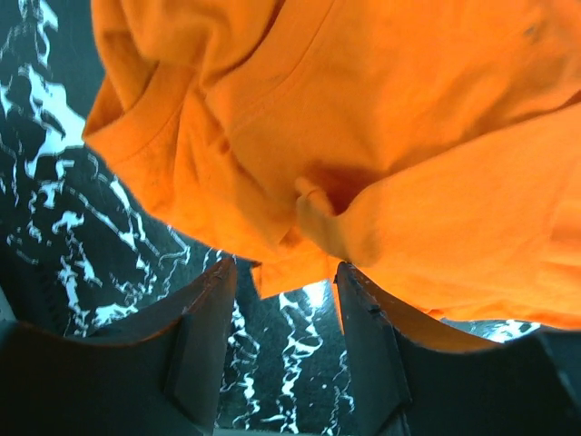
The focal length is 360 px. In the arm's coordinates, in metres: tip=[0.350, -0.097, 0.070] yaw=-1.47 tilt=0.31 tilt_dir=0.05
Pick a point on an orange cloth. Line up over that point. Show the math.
Orange cloth: pixel (396, 138)
Going straight down, the gripper lands at: (287, 227)
Offset right in the image ≈ 0.046 m
Offset up in the image ≈ 0.047 m
Image right, in the arm's axes = (cos(yaw), sin(yaw)) = (cos(-1.47), sin(-1.47)) = (0.101, -0.995)
Image up, in the arm's axes = (-sin(yaw), cos(yaw)) = (0.995, 0.101)
Move = offset right * image right + offset up * image up = 0.046 * (0.101, -0.995) + 0.047 * (0.995, 0.101) = (0.051, -0.041) m
Target = tip + move = (0.350, -0.097) + (0.051, -0.041) = (0.401, -0.138) m
Distance to move = sqrt(0.051^2 + (-0.041)^2) = 0.065 m
Lined up already (within 0.02 m)? 0.065 >= 0.02, so no
